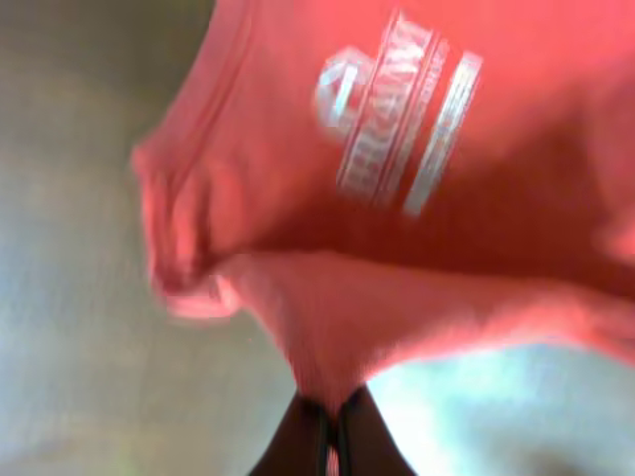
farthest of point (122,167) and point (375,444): Point (122,167)
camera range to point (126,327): 10.8 in
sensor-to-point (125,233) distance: 10.2 in
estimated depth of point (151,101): 9.6 in
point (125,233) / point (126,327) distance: 2.4 in
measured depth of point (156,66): 9.4 in
